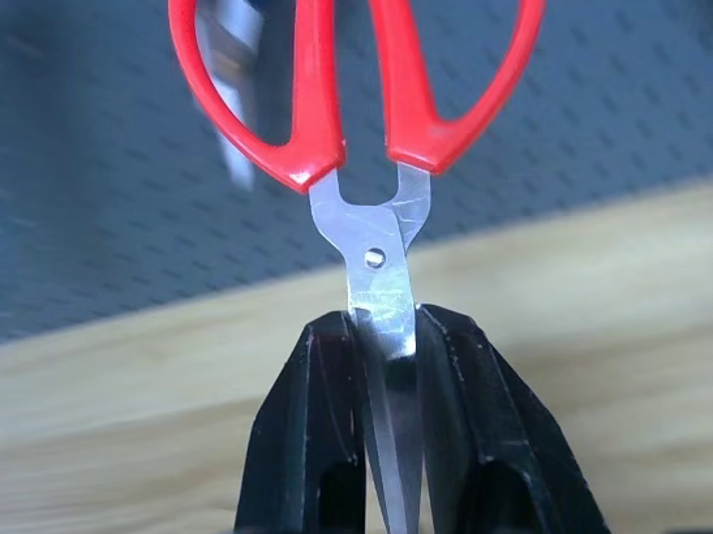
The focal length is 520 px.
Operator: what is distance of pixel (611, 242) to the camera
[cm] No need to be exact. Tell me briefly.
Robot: Measured from the camera, pixel (611, 242) is 33 centimetres away.
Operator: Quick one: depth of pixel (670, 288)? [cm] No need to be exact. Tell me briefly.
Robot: Seen from the camera, pixel (670, 288) lies at a depth of 30 centimetres.
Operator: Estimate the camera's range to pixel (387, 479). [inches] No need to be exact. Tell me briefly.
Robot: The estimated depth of pixel (387, 479) from the camera is 4 inches.
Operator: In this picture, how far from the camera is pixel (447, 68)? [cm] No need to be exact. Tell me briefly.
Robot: The estimated depth of pixel (447, 68) from the camera is 29 centimetres.
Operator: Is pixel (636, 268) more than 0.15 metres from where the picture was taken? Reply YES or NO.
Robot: YES.
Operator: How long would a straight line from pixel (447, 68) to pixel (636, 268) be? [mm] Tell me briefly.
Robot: The distance of pixel (447, 68) from pixel (636, 268) is about 165 millimetres.
